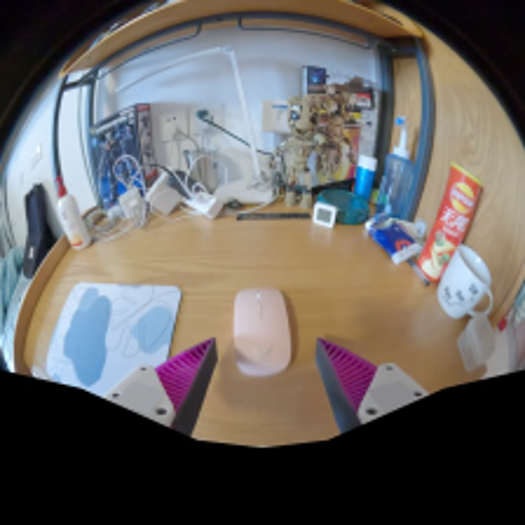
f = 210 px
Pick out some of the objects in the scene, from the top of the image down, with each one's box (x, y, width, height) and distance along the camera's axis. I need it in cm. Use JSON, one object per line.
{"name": "white desk lamp", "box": [115, 45, 152, 157], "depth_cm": 47.7}
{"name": "blue pump bottle", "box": [375, 117, 40, 101], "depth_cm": 37.5}
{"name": "white power adapter", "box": [145, 173, 35, 43], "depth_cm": 41.8}
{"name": "white power adapter", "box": [120, 188, 23, 30], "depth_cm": 43.3}
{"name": "teal plastic bowl", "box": [316, 190, 54, 35], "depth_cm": 40.5}
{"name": "white power adapter", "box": [183, 192, 40, 28], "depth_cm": 40.9}
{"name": "small white digital clock", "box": [312, 202, 26, 25], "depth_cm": 39.4}
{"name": "pink computer mouse", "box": [234, 288, 57, 89], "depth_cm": 22.6}

